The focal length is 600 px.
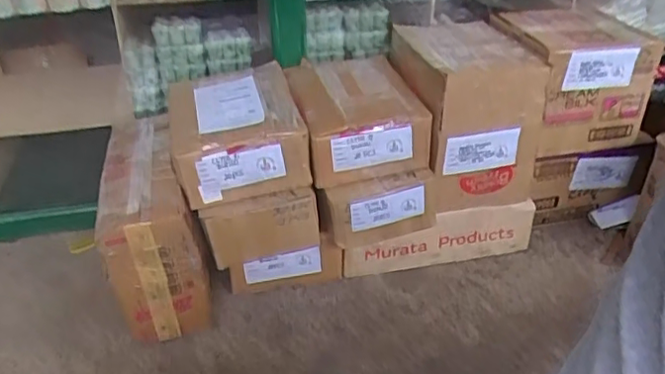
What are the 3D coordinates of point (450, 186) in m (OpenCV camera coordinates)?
(0.272, -0.001, 1.393)

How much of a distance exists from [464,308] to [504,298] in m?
0.10

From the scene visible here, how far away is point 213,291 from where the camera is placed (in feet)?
4.18

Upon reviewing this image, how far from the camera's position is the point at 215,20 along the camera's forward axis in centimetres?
158.1

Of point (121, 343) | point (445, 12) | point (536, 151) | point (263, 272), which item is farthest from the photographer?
point (445, 12)

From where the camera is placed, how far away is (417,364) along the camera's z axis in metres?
1.23

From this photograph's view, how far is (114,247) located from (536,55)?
3.310 ft

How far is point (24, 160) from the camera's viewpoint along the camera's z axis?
147.5 cm

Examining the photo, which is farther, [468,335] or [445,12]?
[445,12]

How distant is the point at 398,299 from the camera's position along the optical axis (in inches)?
53.33

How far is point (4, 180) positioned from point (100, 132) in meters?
0.29

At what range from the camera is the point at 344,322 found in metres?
1.30

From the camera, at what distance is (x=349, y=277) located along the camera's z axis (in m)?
1.42

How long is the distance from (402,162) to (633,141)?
0.74 m

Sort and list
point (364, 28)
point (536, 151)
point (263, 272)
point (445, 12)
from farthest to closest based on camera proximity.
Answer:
point (445, 12) > point (364, 28) > point (536, 151) > point (263, 272)

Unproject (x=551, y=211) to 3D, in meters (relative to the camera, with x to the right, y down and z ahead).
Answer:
(0.592, 0.066, 1.635)

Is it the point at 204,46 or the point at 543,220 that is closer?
the point at 204,46

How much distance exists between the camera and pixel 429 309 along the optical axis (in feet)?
4.45

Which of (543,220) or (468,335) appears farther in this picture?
(543,220)

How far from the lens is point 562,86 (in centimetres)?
145.9

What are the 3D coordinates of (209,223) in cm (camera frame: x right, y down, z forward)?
(-24.0, 7.0, 117.9)

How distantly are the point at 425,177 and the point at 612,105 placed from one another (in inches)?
22.95

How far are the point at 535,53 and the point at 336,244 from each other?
64.3cm
